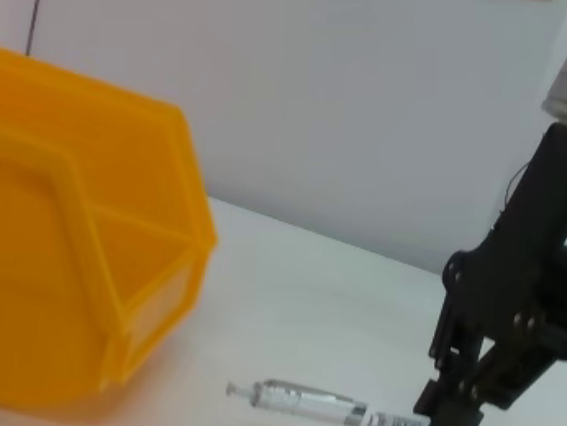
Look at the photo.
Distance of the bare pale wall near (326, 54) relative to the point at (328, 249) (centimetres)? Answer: 15.4 centimetres.
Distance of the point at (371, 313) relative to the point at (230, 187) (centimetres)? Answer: 22.6 centimetres.
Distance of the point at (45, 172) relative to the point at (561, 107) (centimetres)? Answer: 19.9 centimetres.
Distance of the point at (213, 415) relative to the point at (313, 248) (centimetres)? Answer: 29.4 centimetres.
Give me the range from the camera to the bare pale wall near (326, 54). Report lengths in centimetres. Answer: 78.6 centimetres.
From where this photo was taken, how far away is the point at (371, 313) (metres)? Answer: 0.644 metres.
